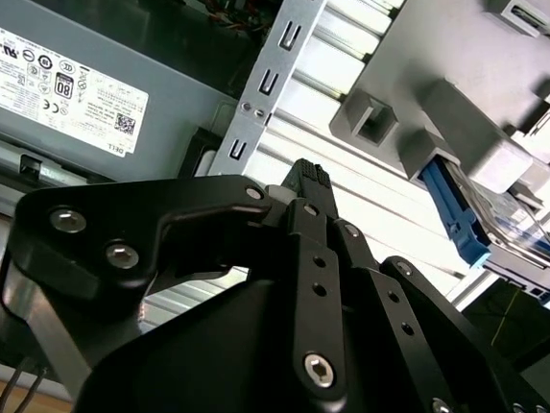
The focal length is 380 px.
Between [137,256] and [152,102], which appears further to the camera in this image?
[152,102]

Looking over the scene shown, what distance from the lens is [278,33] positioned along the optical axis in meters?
0.162

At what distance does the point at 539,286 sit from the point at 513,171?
3.58 inches

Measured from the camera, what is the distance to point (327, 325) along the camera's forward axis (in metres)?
0.075

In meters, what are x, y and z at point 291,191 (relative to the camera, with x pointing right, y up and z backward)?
(0.006, 0.006, -0.145)

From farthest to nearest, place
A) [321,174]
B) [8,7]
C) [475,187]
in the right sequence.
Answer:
[475,187]
[8,7]
[321,174]

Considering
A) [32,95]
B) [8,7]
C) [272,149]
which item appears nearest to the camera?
[8,7]

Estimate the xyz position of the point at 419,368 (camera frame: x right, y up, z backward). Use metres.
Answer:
(0.028, -0.031, -0.072)

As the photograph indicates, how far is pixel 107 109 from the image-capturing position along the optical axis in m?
0.204

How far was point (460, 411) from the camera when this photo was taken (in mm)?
67

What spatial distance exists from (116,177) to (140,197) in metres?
0.149

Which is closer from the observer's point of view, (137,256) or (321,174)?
(137,256)

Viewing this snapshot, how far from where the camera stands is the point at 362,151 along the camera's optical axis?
0.370m

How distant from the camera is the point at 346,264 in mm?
111

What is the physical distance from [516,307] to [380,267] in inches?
69.83

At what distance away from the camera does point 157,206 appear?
0.297ft

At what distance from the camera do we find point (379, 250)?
0.439 metres

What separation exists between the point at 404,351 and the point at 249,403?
0.033 m

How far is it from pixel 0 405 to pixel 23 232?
632 mm

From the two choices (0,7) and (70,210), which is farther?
(0,7)

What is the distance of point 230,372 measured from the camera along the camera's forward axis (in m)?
0.065

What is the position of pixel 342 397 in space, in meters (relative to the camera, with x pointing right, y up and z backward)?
(0.011, -0.031, -0.061)

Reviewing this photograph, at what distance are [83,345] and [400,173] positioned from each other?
0.363 meters
